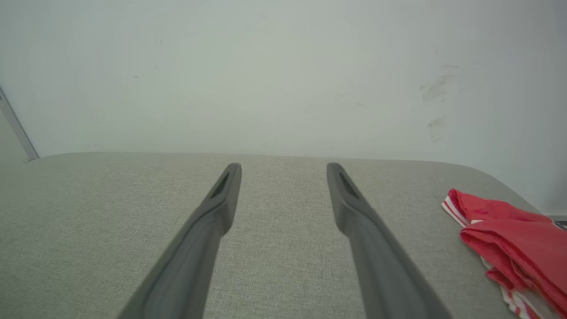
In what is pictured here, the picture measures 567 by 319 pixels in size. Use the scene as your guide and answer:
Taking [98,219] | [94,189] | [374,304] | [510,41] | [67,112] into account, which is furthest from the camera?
[67,112]

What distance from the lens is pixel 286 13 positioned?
0.507m

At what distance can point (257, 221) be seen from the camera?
0.282 metres

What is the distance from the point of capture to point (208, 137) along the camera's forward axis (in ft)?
2.261

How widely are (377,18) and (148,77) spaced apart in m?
0.632

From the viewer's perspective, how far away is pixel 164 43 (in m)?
0.578

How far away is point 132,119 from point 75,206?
0.464m

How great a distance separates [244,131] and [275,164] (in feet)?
0.872

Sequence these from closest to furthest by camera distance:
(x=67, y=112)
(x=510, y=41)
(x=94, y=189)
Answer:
(x=94, y=189) < (x=510, y=41) < (x=67, y=112)

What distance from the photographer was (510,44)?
1.530 feet

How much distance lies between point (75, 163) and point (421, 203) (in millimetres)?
689

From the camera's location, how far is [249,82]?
59.3cm

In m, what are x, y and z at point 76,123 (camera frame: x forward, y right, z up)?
(0.749, -0.731, 0.119)

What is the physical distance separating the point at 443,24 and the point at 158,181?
2.243 feet

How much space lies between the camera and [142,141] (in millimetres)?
735

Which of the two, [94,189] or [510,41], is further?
[510,41]

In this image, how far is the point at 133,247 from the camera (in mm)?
252

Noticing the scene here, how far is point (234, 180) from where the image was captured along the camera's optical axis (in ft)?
0.310

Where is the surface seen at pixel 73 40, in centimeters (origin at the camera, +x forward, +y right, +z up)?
(60.9, -61.4, 34.6)

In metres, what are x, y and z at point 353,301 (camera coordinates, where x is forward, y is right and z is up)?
(0.192, 0.065, -0.130)

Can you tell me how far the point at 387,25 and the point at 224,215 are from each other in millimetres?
585

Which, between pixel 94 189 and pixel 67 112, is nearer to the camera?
pixel 94 189

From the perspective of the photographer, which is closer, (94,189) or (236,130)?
(94,189)
